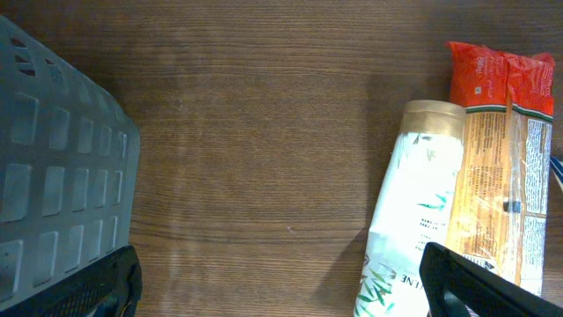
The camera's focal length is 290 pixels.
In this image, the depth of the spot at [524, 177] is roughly 22.3 cm.
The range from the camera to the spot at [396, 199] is 23.9 cm.
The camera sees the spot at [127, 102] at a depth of 28.7 cm.
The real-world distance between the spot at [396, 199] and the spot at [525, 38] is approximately 20.9 cm.
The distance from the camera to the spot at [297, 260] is 26.5 cm.
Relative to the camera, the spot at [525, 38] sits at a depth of 27.4 cm.
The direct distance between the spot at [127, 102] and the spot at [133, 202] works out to 10.0 cm.
